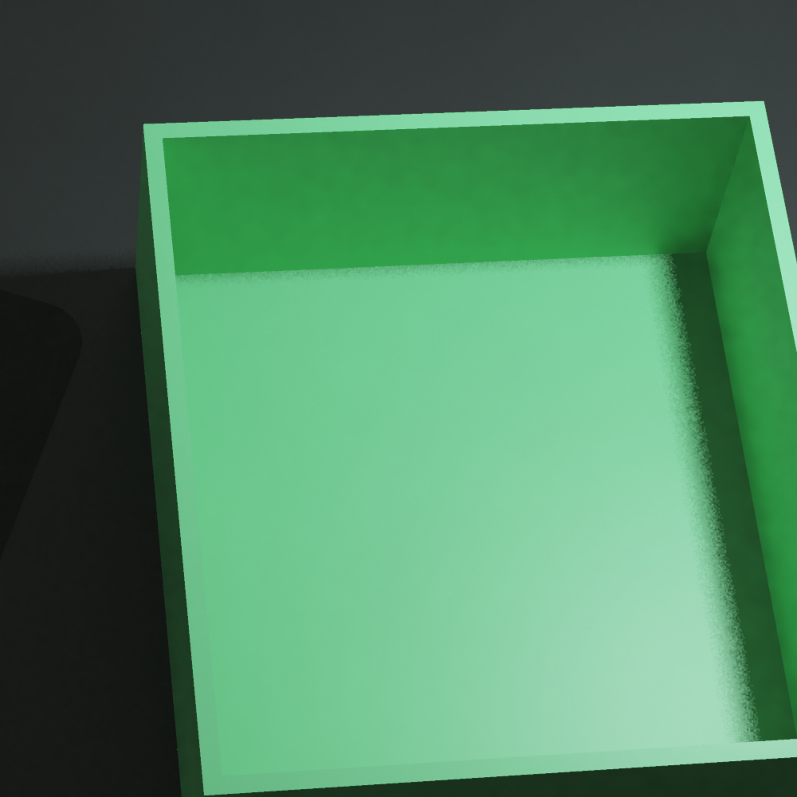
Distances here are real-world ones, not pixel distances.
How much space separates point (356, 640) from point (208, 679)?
0.381 feet

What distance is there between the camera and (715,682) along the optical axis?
3.732ft

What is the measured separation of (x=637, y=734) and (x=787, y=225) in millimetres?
177

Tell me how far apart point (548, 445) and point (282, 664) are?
12.8cm

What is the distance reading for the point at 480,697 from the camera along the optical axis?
1.126 m

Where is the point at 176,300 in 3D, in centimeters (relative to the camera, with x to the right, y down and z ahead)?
(-7.2, -3.2, 109.3)

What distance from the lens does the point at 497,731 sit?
1.121 meters

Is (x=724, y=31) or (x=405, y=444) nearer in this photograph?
(x=405, y=444)

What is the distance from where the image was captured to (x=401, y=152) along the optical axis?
1.148 m

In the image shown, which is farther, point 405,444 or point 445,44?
point 445,44

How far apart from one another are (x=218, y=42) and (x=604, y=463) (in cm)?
22.3

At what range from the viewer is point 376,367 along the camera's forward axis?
118.8cm

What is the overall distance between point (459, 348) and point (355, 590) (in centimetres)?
10.5

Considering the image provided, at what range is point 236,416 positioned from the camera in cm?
117.2

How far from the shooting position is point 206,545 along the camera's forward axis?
1146 millimetres

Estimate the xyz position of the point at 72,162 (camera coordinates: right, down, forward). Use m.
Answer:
(-0.118, -0.086, 1.223)

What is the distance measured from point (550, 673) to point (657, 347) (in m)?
0.137

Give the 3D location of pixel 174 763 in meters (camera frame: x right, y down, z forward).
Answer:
(-0.074, 0.120, 1.107)

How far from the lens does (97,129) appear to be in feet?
4.041

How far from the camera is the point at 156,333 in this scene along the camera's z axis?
1112 millimetres
